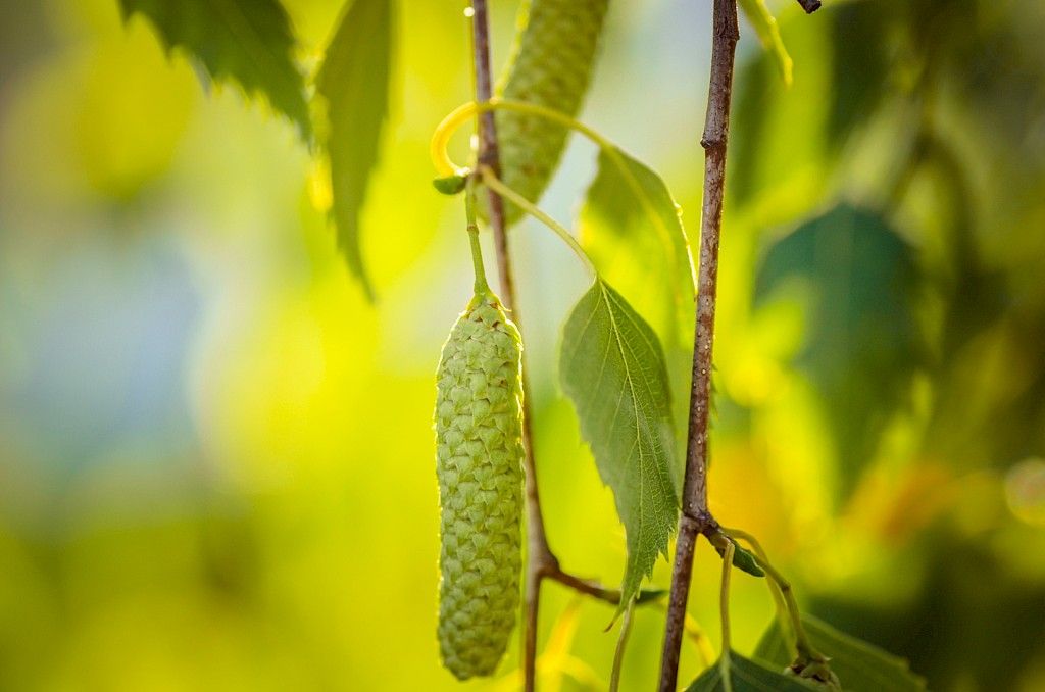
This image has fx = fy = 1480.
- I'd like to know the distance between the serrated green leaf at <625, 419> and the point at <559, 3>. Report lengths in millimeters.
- Approximately 54 millimeters
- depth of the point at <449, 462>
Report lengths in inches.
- Approximately 5 inches
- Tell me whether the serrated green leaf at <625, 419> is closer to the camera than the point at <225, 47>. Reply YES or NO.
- YES
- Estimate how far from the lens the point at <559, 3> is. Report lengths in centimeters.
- Approximately 16 centimeters
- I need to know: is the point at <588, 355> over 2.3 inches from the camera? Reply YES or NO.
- YES
